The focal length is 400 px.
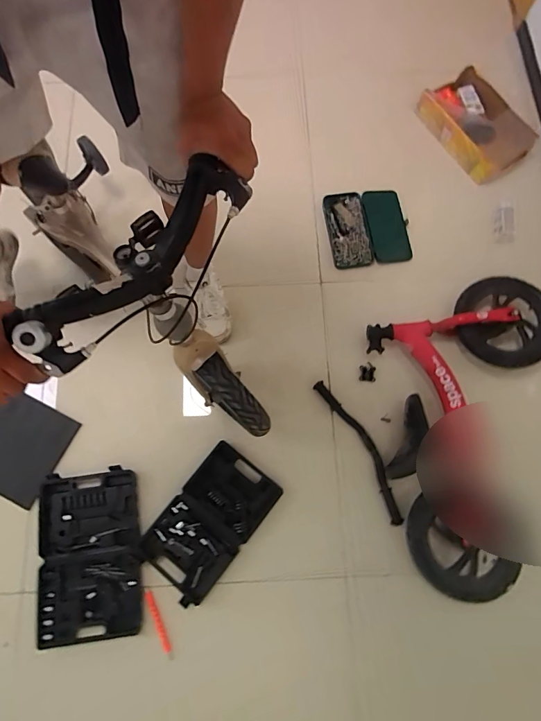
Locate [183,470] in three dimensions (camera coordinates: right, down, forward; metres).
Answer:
(-0.225, 0.284, 1.022)

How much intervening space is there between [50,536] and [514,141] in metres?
1.722

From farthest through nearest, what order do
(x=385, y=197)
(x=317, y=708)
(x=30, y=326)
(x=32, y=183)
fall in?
(x=385, y=197), (x=317, y=708), (x=32, y=183), (x=30, y=326)

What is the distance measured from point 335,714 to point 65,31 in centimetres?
136.5

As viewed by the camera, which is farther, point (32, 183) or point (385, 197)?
point (385, 197)

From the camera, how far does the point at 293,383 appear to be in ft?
3.750

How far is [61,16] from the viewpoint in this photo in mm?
446

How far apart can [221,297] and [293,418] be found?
397 millimetres

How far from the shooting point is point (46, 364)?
1.534 ft

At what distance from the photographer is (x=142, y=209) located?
1253 mm

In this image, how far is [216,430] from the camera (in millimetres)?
1067

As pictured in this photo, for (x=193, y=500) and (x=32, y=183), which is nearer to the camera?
(x=32, y=183)

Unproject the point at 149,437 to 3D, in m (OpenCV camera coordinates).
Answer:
(-0.317, 0.203, 1.036)

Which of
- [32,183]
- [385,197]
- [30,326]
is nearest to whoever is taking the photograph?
[30,326]

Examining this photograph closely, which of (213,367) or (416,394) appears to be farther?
(416,394)

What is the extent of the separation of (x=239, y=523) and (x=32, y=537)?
1.692 feet

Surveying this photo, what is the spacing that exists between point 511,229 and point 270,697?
1414 mm

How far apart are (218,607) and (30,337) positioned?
2.809 ft

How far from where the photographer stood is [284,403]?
44.78 inches

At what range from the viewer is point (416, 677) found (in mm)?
909

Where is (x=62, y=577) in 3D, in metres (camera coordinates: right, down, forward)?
(-0.506, 0.528, 0.961)

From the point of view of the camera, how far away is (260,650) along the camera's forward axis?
970mm

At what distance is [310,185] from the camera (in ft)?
4.107
